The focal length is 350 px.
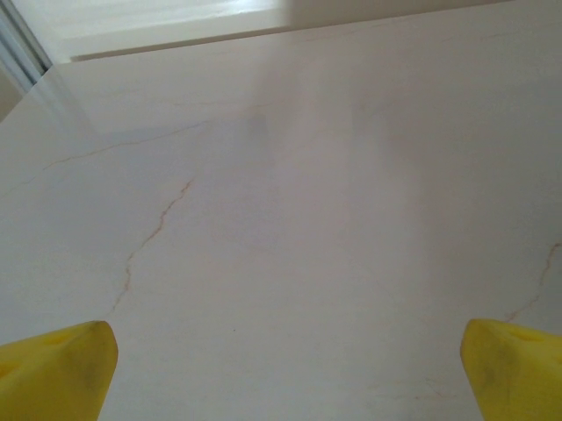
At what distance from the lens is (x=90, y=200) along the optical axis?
235mm

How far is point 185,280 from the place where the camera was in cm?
18.3

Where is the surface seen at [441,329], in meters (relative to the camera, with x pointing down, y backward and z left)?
(0.052, -0.149, -0.070)

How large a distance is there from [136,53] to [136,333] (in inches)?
14.26

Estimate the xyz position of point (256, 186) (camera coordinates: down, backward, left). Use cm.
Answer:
(-1.5, -22.2, 1.6)

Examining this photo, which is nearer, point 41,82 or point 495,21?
point 495,21

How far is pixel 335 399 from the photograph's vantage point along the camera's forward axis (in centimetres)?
13.7

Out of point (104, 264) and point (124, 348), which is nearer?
point (124, 348)

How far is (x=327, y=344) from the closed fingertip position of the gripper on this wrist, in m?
0.066

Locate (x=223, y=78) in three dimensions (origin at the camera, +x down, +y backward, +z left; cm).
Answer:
(-12.4, -32.4, 5.4)

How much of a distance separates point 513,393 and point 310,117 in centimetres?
22.0

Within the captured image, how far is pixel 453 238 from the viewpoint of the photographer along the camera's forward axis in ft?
0.583

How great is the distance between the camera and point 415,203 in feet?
0.639

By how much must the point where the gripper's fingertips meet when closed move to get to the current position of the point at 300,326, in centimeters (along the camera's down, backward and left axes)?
(1.9, -6.5, -0.7)

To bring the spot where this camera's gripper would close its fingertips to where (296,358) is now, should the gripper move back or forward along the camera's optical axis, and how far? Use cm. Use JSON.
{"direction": "forward", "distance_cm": 5.6}

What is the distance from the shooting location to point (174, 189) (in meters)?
0.231

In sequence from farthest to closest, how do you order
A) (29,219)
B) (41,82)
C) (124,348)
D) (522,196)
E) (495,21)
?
(41,82) > (495,21) > (29,219) > (522,196) > (124,348)

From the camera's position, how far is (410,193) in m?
0.201

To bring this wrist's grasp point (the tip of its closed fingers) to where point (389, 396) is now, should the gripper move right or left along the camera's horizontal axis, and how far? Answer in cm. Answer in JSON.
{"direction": "right", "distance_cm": 4.1}

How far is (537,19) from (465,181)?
0.234 meters

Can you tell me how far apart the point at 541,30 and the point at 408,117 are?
17.5 cm

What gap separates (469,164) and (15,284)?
0.910 feet

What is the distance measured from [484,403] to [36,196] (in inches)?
11.21

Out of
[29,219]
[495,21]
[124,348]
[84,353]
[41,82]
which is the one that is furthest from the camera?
[41,82]

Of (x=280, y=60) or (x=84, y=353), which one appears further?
(x=280, y=60)

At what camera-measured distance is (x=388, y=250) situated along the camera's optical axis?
0.178 metres

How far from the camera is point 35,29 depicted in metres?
0.392
